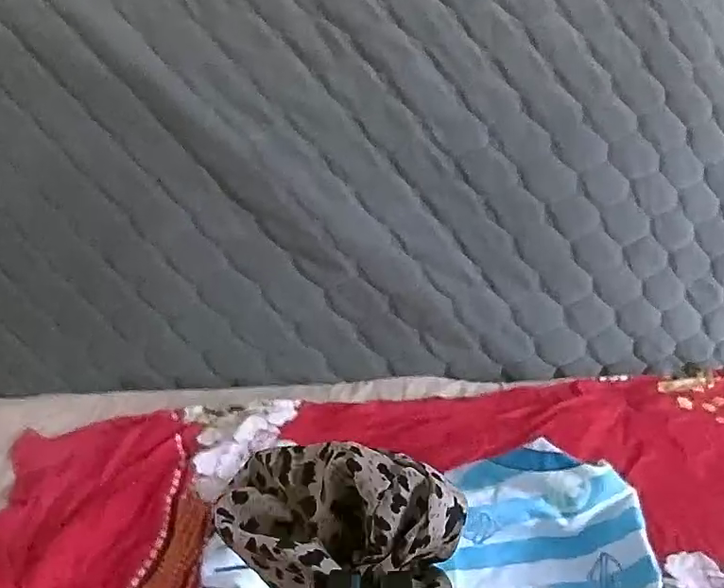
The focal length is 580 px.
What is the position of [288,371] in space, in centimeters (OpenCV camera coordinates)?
(-7.9, 8.2, 62.5)

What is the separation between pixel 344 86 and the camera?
0.537 metres

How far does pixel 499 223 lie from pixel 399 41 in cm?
21.2

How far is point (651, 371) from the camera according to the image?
66.5cm

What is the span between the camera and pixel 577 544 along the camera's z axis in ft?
1.287

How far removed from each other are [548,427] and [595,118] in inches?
12.77

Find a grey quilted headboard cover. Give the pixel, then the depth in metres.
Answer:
(386, 117), 0.549 metres

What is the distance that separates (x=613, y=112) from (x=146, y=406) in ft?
1.899

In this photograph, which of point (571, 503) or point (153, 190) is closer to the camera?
point (571, 503)

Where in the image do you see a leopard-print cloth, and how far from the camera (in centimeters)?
(338, 517), 11.9 centimeters

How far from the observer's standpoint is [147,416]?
1.737 ft

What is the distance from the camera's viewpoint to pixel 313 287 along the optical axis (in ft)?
1.958

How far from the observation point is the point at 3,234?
0.533m

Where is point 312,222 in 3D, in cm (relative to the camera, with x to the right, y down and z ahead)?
(-4.8, -7.1, 57.4)

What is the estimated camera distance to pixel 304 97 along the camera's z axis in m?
0.537

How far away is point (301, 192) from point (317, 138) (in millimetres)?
55

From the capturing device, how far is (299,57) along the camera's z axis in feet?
1.727

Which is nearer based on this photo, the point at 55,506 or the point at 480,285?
the point at 55,506

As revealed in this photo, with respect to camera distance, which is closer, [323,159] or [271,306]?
[323,159]
